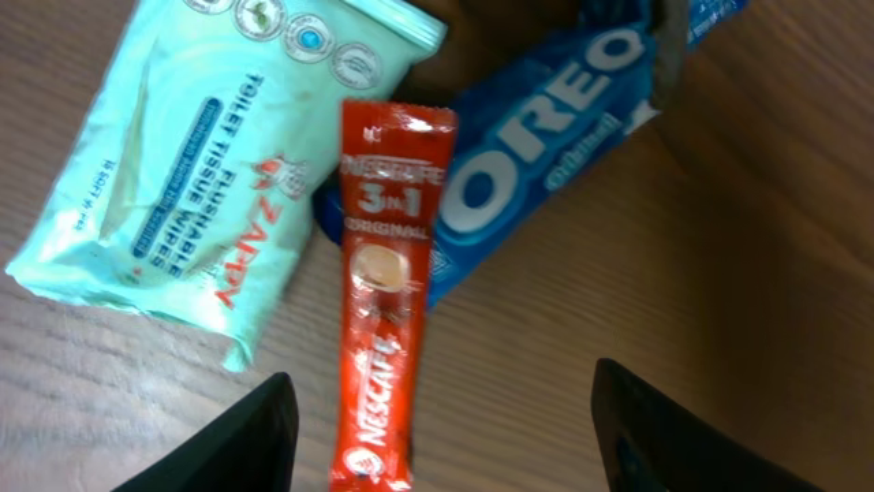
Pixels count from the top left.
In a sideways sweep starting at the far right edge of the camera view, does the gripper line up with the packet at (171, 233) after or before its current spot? after
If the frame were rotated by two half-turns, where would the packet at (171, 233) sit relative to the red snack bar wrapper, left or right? left
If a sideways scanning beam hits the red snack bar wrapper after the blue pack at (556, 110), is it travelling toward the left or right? left
